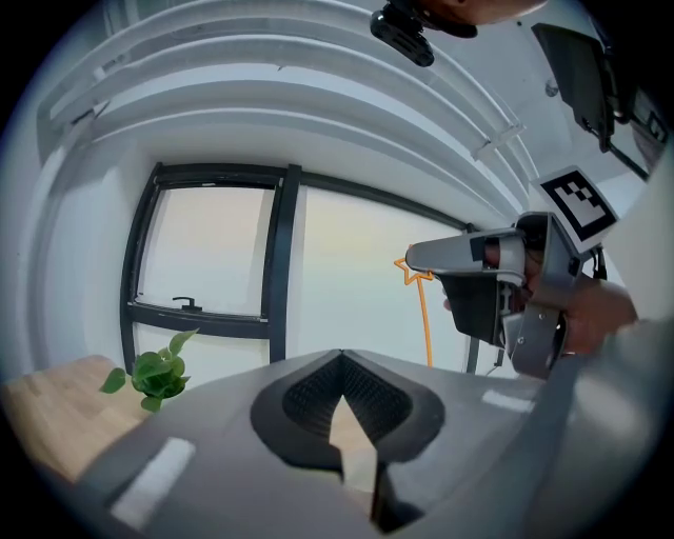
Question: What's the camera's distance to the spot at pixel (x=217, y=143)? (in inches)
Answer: 21.9

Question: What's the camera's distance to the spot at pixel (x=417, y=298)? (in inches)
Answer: 40.0

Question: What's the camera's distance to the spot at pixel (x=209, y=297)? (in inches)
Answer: 25.6

